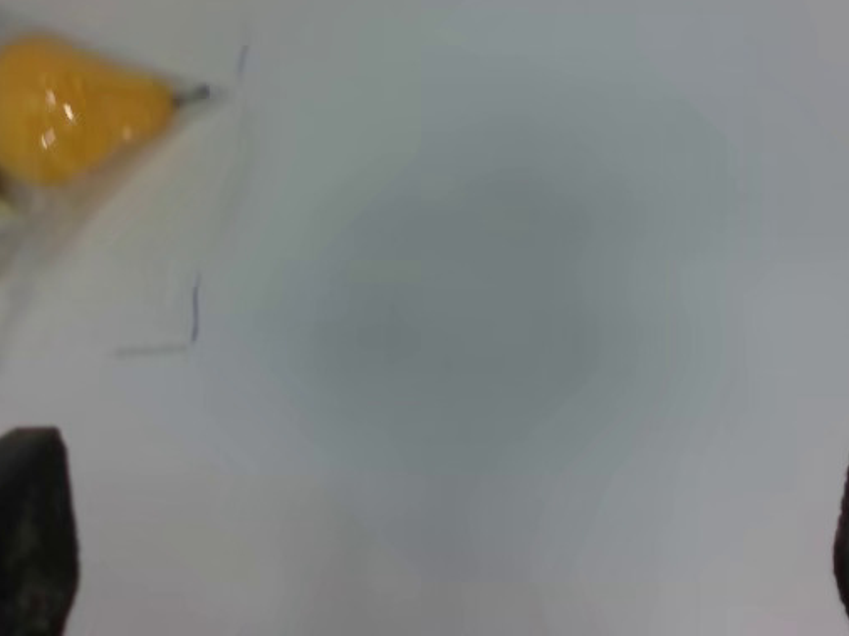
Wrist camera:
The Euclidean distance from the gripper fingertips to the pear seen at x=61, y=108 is 0.412 metres.
